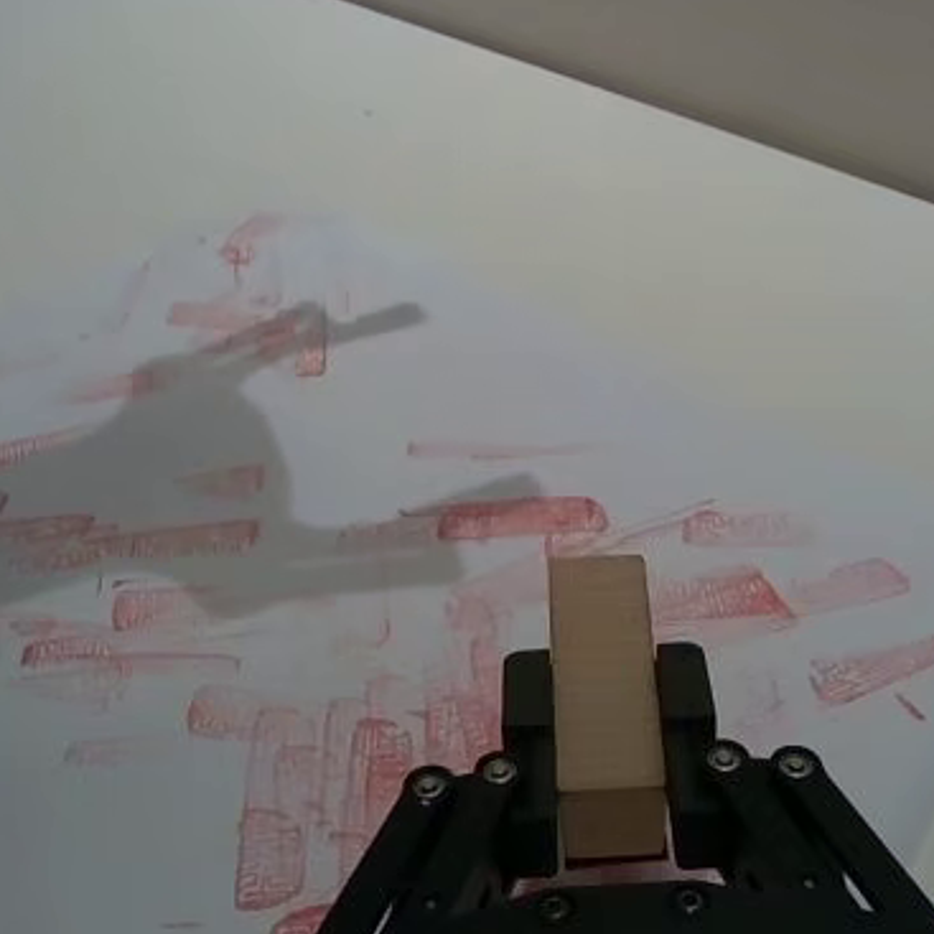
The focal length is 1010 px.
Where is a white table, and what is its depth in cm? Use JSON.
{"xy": [75, 39], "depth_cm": 47.5}
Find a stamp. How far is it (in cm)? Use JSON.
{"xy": [604, 706], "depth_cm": 15.8}
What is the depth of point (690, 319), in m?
0.326
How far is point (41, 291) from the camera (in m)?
0.320
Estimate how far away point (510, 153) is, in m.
0.402
